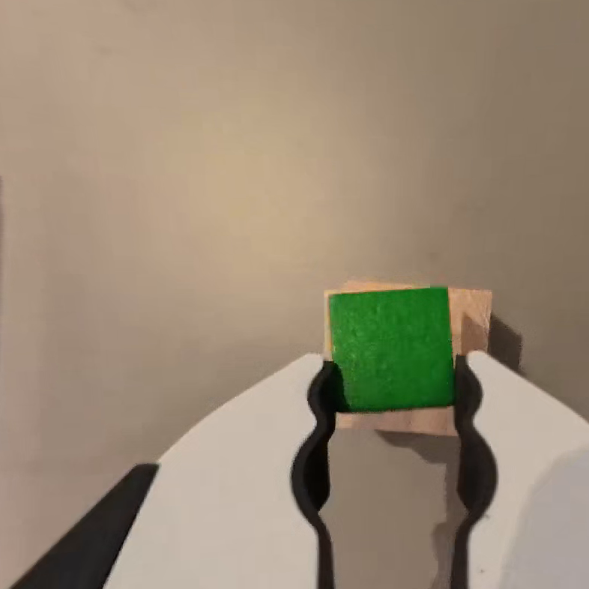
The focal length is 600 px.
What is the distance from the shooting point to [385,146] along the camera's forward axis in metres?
0.265

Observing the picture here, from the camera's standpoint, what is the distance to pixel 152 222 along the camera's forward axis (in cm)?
28.5

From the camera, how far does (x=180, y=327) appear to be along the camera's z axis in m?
0.277

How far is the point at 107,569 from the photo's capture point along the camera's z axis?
0.076 m

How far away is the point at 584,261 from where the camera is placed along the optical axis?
24.0 cm

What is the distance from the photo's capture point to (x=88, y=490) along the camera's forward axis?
0.914 ft
